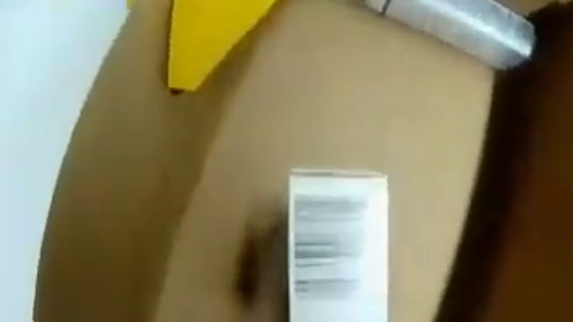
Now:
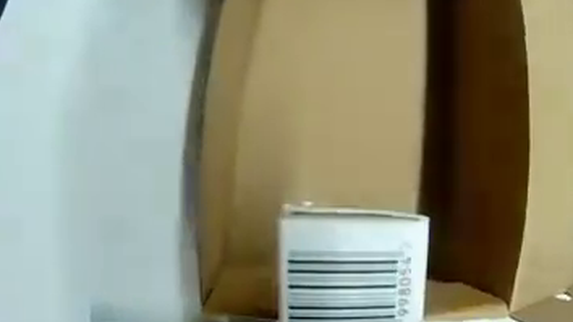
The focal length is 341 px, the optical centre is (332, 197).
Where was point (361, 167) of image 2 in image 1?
out of view
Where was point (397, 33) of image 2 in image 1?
[430, 173]
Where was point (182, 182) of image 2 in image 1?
hidden
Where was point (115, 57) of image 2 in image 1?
[51, 129]
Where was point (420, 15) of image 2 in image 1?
[471, 146]
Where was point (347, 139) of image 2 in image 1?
out of view
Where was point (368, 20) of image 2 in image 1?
[390, 145]
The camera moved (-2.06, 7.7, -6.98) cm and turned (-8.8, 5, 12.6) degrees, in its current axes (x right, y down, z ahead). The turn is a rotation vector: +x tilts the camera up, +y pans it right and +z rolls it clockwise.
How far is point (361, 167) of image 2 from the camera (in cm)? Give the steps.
Match in image 1: out of view, so can't triangulate
Depth by eye ≈ 22.4 cm
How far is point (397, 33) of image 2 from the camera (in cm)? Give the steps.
Match in image 1: (430, 173)
Lens distortion: too large to triangulate
Depth by eye ≈ 22.7 cm
